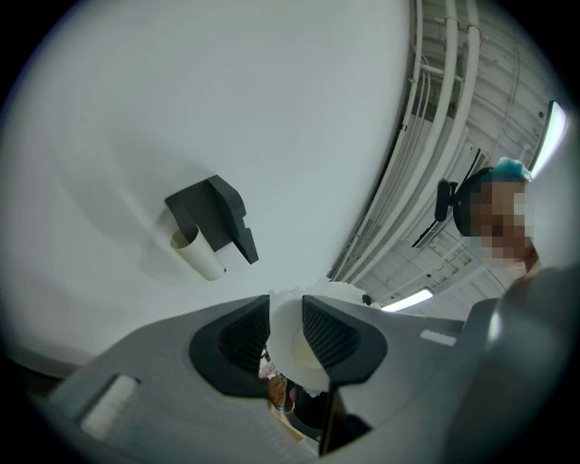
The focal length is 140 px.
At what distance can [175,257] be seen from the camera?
0.253 m

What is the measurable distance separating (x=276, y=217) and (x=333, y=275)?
9.420 ft

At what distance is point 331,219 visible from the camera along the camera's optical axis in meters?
0.865

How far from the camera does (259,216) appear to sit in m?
0.382

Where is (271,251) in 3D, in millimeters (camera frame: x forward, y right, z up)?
(540, -74, -82)

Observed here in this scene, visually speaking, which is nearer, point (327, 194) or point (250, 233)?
point (250, 233)

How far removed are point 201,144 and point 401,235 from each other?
6.511ft

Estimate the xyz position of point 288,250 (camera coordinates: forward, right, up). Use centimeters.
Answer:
(65.1, -0.6, -9.4)

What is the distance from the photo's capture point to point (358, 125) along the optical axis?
47.0 cm

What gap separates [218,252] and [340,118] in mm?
572

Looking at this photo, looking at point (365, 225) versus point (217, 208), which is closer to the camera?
point (217, 208)

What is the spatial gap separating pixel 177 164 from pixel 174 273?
254mm

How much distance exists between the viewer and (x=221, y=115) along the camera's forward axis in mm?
173

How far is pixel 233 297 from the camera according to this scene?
541 millimetres

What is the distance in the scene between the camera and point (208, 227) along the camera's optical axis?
0.272 meters

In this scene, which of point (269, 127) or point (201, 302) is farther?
point (201, 302)

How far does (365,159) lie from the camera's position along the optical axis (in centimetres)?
74.2

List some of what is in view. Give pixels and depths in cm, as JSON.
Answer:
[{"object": "old tube", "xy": [198, 256], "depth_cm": 16.9}, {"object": "holder", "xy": [213, 213], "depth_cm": 26.3}]
